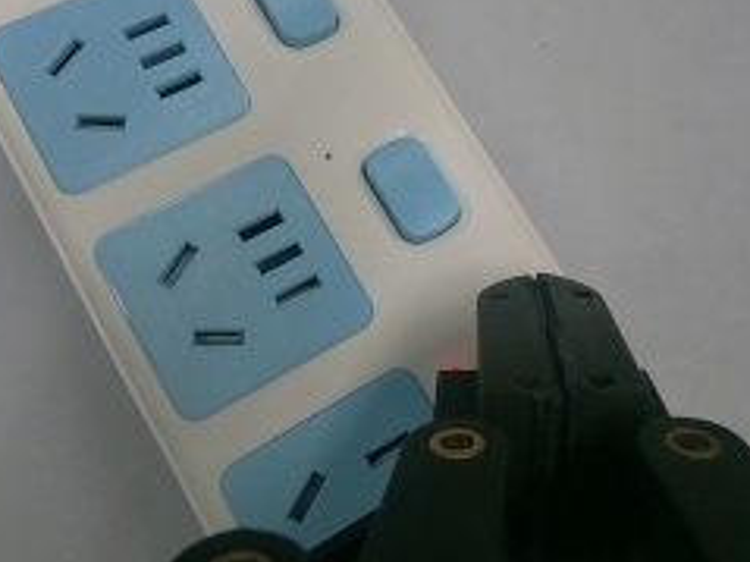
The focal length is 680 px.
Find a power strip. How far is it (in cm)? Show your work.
Pixel: (287, 224)
Endpoints: (79, 290), (443, 92)
Size in pixels = sqrt((443 - 79)**2 + (290 - 92)**2) = 414 px
Actual size ~ 6.9 cm
Depth = focal length * actual size / size in pixels = 680 * 6.9 / 414 = 11.3 cm
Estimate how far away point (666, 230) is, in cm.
15.5
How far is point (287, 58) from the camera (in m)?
0.120
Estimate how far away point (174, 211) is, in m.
0.111
